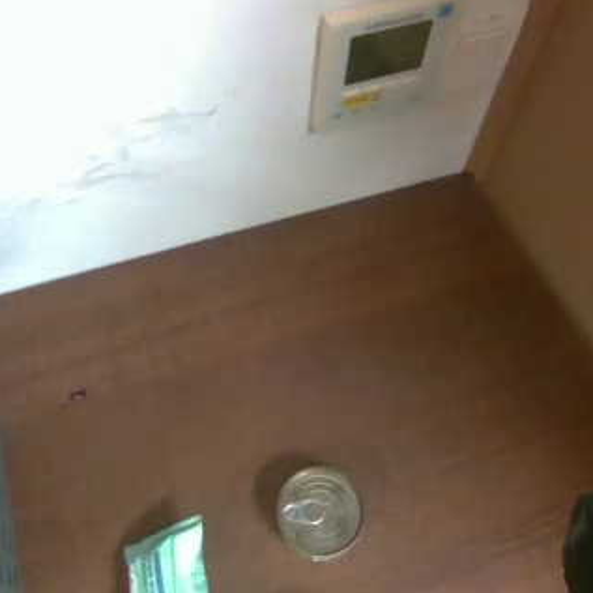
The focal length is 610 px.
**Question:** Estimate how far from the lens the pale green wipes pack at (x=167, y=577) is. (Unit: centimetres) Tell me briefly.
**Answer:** Somewhere near 48.5 centimeters.

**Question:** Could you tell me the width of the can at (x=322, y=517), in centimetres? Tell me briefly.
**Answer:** Maybe 7.3 centimeters.

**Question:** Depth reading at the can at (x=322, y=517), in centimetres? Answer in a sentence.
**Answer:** It's about 52.1 centimeters away.

